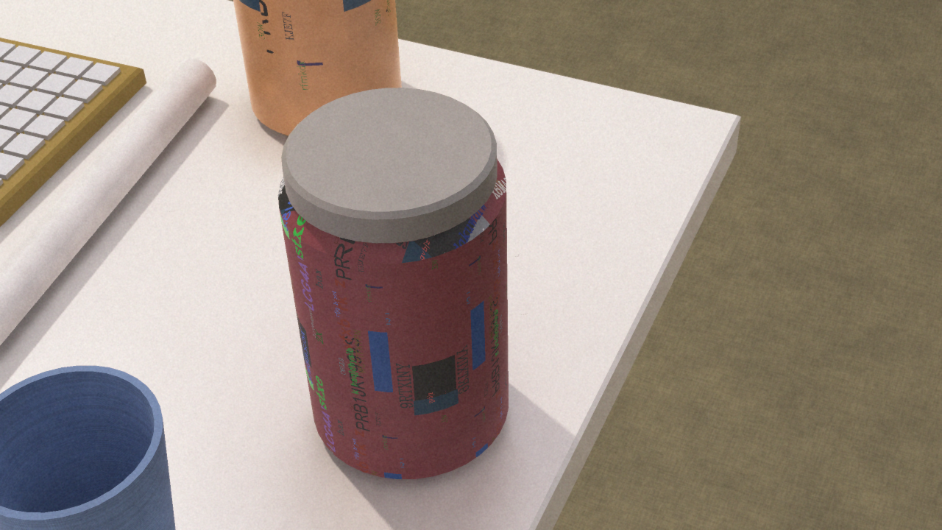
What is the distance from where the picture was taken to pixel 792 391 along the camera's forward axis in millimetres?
1468

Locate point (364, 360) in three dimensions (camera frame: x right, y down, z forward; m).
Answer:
(-0.041, 0.037, 0.499)

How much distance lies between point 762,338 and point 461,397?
3.514 ft

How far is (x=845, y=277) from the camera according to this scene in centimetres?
160.7

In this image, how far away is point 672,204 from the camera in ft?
2.250

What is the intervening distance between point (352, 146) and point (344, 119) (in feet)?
0.058

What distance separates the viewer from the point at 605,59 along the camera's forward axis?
6.519 ft

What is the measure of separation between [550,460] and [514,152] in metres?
0.222

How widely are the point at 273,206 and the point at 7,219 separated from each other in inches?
5.59

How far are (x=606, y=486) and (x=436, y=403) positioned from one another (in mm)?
891

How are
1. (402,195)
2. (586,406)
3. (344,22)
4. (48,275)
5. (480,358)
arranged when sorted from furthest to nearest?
(344,22), (48,275), (586,406), (480,358), (402,195)

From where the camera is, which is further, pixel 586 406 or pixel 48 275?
pixel 48 275

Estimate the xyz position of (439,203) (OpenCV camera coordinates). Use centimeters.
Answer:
(-1.1, -2.2, 45.7)

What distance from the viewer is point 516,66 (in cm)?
78.8

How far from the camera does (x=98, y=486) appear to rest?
1.658 feet

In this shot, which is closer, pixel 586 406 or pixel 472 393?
pixel 472 393

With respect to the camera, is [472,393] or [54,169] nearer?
[472,393]

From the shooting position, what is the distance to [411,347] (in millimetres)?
492

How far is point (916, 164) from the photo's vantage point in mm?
1773

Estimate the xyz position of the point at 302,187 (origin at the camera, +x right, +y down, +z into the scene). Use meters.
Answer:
(-0.061, -0.028, 0.465)

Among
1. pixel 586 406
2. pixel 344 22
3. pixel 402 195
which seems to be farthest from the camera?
pixel 344 22

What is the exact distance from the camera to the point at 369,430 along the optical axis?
527 mm

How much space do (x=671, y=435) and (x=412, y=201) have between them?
1021 mm
